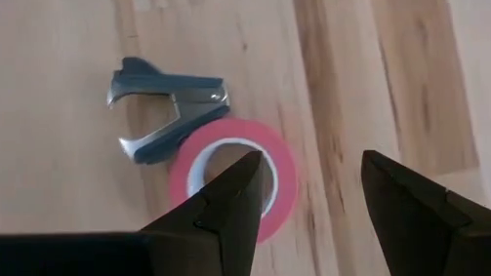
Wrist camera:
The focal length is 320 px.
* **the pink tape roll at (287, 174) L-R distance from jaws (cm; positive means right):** -1
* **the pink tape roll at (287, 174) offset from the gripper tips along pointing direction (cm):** 3
